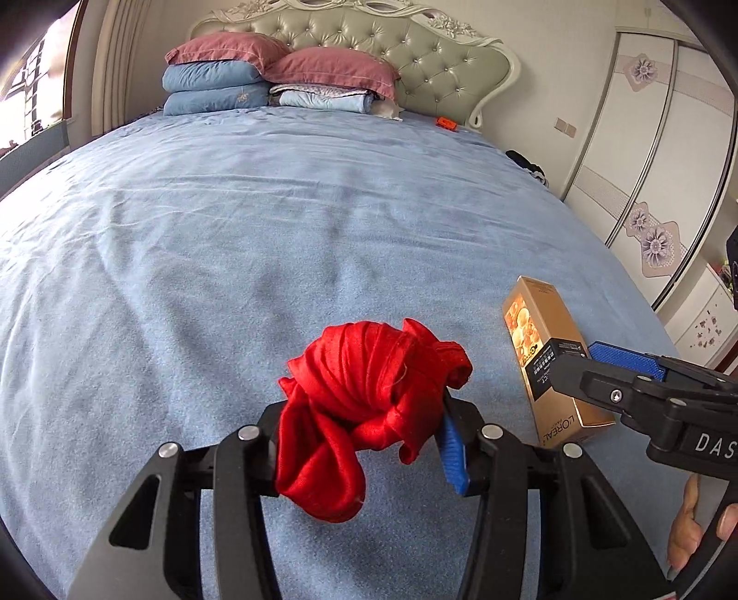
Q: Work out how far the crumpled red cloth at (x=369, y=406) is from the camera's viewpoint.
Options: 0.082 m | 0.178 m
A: 0.082 m
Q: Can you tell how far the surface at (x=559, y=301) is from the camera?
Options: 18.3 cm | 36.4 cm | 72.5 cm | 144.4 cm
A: 18.3 cm
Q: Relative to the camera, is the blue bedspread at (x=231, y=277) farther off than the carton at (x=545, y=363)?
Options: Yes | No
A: Yes
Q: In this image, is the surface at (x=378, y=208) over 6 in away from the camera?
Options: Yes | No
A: Yes
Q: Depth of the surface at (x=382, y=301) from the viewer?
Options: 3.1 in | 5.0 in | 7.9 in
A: 7.9 in
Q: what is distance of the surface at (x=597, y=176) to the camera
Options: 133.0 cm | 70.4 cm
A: 133.0 cm
